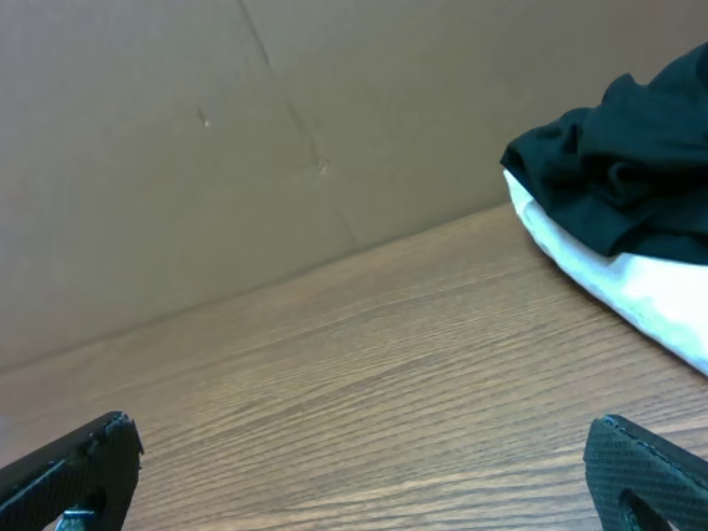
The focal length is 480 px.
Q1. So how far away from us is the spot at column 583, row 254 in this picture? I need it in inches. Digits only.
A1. 14.1

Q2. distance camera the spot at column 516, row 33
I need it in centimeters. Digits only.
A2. 50.6

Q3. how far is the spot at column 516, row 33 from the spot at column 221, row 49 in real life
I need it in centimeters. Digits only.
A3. 32.0

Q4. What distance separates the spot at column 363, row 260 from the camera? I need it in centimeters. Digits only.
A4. 62.2

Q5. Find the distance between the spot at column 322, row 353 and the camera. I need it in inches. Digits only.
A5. 18.6

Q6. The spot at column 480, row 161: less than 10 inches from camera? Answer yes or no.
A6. no

